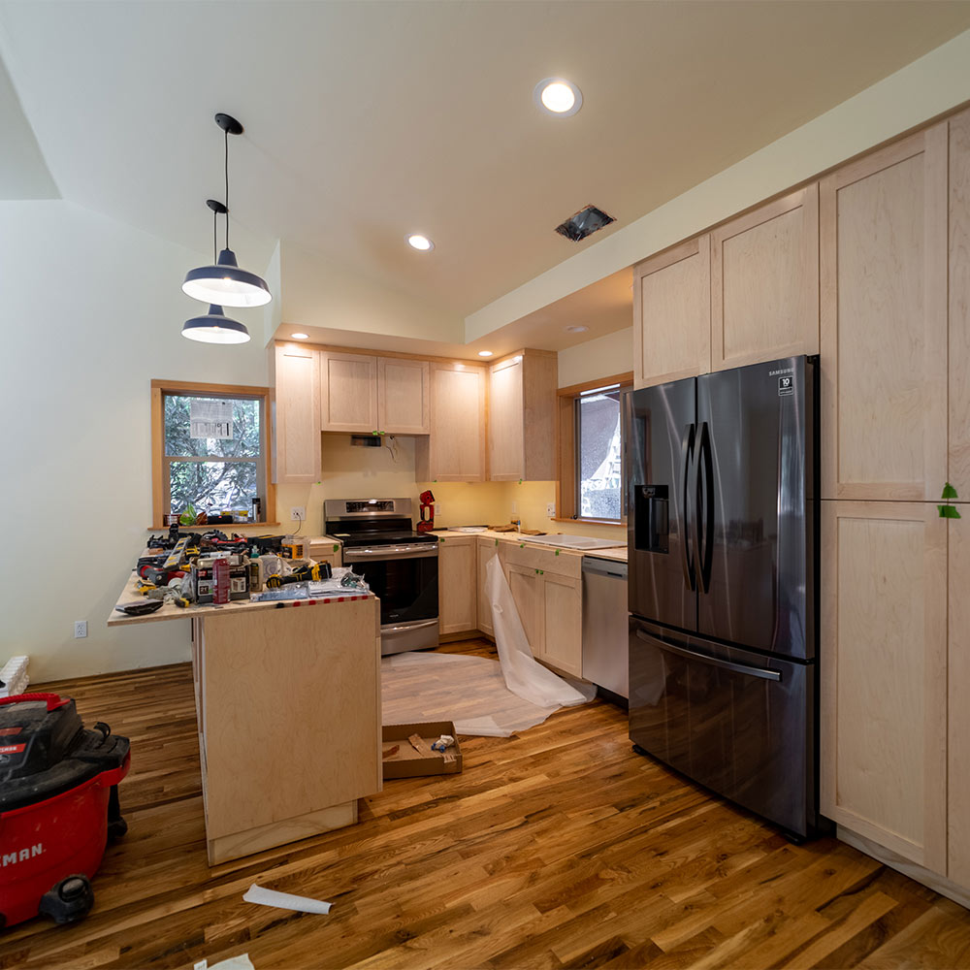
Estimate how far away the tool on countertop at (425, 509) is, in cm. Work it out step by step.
Endpoints: (426, 490), (424, 533)
True size ≈ 38.2 cm
Apparent size = √((426 - 424)² + (533 - 490)²) = 43 px
Focal length ≈ 550 px
Distance from the camera = focal length × true size / apparent size = 550 × 38.2 / 43 = 488.6 cm
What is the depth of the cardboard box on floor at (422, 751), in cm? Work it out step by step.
Endpoints: (382, 750), (461, 750)
True size ≈ 37.7 cm
Apparent size = 461 - 382 = 79 px
Distance from the camera = focal length × true size / apparent size = 550 × 37.7 / 79 = 262.5 cm
